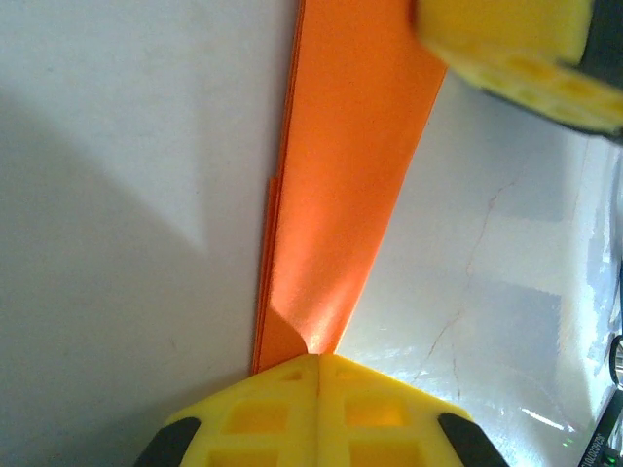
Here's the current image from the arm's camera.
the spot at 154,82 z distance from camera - 6.3cm
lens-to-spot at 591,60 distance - 7.3cm
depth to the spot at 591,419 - 32.5cm
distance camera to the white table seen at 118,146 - 6.1cm
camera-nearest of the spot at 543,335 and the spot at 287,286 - the spot at 287,286
